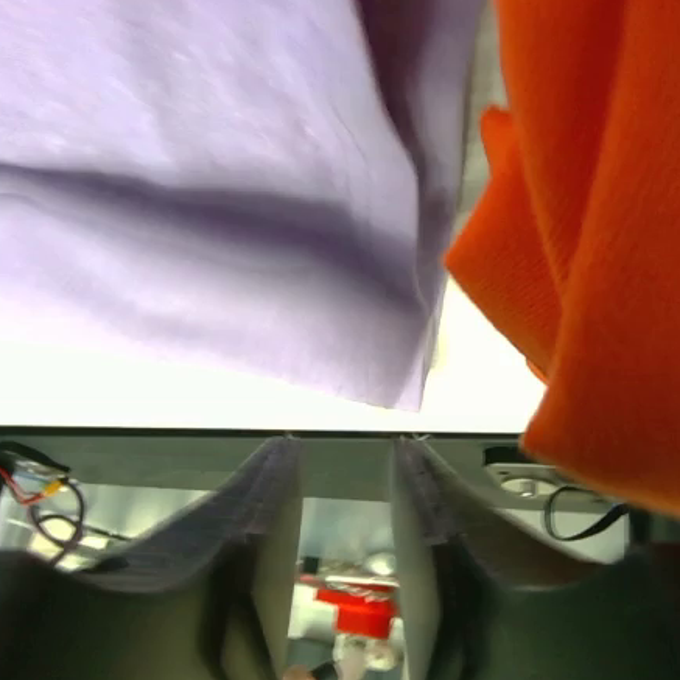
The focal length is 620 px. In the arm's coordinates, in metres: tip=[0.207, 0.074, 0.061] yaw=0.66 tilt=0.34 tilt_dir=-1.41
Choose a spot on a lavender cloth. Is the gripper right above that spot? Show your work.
Lavender cloth: at (189, 178)
Where the gripper would land: (370, 246)
Gap right in the picture ≈ -0.049 m
Gap up in the picture ≈ 0.019 m
Picture right, in the arm's axes = (cos(yaw), sin(yaw)) = (cos(0.66), sin(0.66)) = (0.790, 0.613)
Picture up, in the arm's axes = (-sin(yaw), cos(yaw)) = (-0.613, 0.790)
Move = gap right × picture right + gap up × picture up = -0.049 × (0.790, 0.613) + 0.019 × (-0.613, 0.790) = (-0.050, -0.015) m
New position = tip + move = (0.207, 0.074) + (-0.050, -0.015) = (0.157, 0.059) m
Length of the move = √((-0.050)² + (-0.015)²) = 0.052 m
Lined up (within 0.02 m)? 0.052 ≥ 0.02, so no
